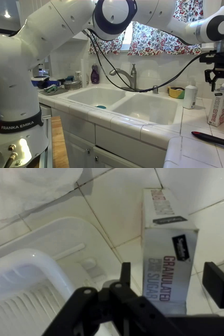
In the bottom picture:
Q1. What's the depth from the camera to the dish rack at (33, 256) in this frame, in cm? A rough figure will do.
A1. Maybe 20 centimeters.

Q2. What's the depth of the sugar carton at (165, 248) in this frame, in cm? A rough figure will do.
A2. Maybe 13 centimeters.

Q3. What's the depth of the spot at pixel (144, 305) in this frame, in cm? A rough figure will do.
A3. Maybe 9 centimeters.

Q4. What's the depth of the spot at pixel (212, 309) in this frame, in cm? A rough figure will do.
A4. Maybe 37 centimeters.

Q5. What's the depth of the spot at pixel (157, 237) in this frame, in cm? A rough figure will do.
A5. Maybe 13 centimeters.

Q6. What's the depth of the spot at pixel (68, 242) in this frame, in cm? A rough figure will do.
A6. Maybe 34 centimeters.

